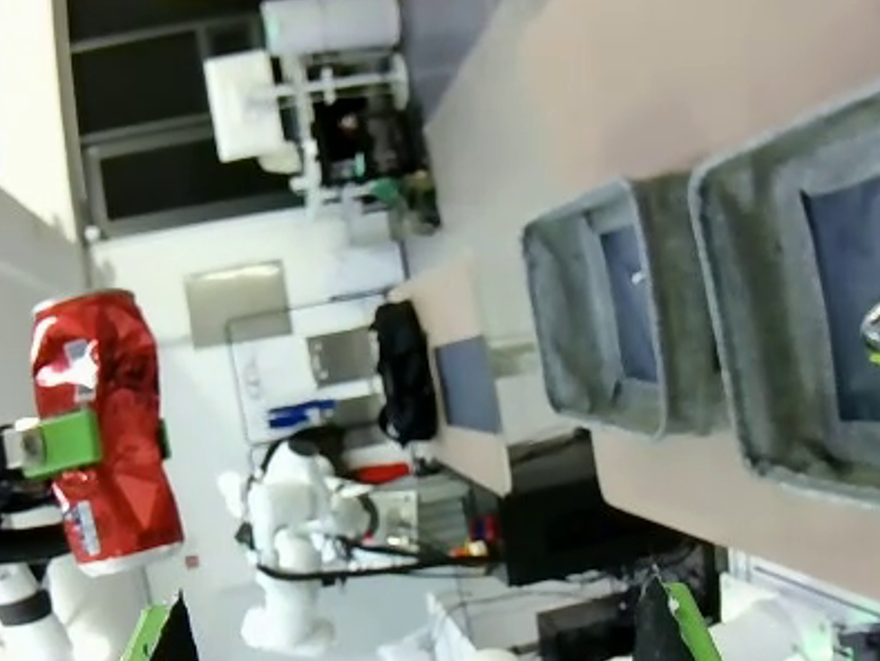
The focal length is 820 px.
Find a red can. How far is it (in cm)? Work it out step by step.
Position in the image: (94, 349)
Endpoints: (84, 296), (124, 568)
Size in the image = sqrt((124 - 84)**2 + (568 - 296)**2) = 275 px
True size ~ 12.4 cm
Distance from the camera = focal length * true size / size in the image = 820 * 12.4 / 275 = 37.0 cm
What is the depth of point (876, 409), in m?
0.464
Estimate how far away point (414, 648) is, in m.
2.990
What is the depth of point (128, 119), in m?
5.641
